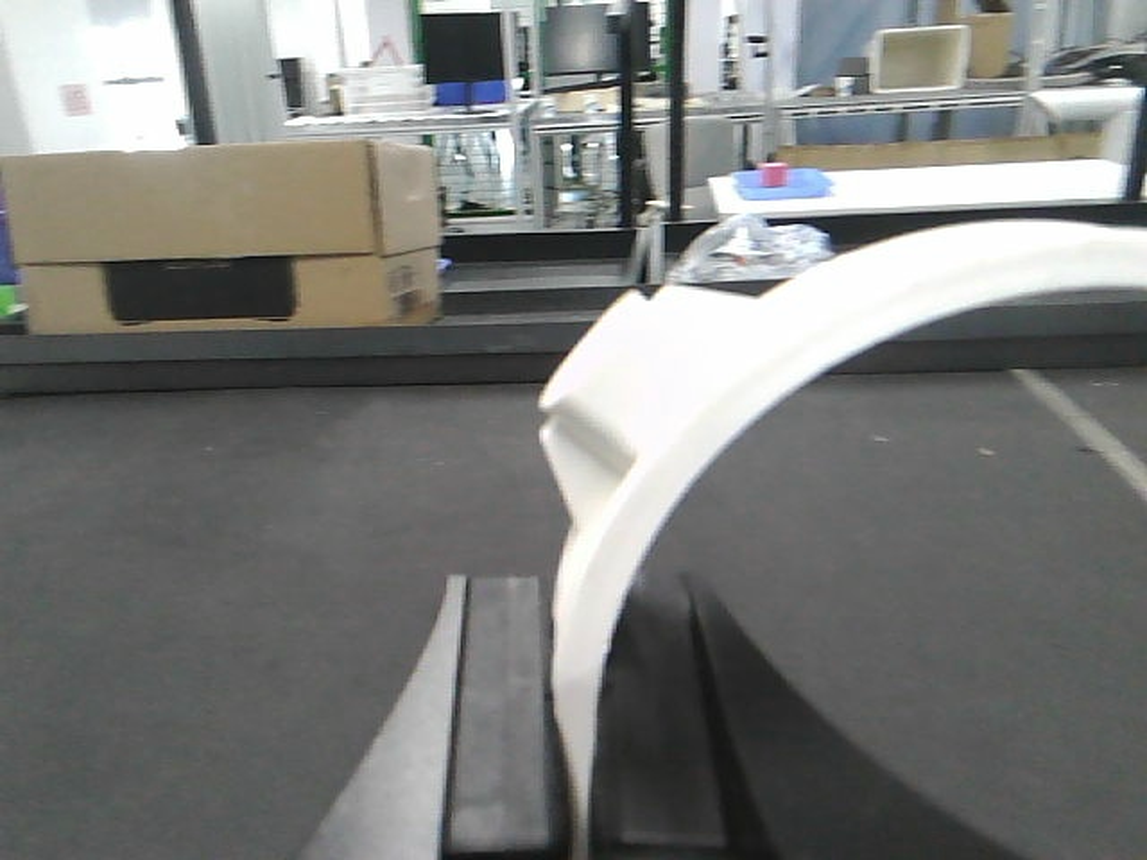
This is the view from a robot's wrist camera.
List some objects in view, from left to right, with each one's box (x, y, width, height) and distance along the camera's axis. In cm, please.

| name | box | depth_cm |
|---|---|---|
| brown cardboard box | [0, 140, 439, 125] | 101.4 |
| brown cardboard box | [22, 249, 417, 86] | 105.6 |
| clear plastic bag | [667, 215, 166, 70] | 165.7 |
| blue tray | [733, 168, 99, 33] | 218.8 |
| red cup | [758, 161, 31, 27] | 220.6 |

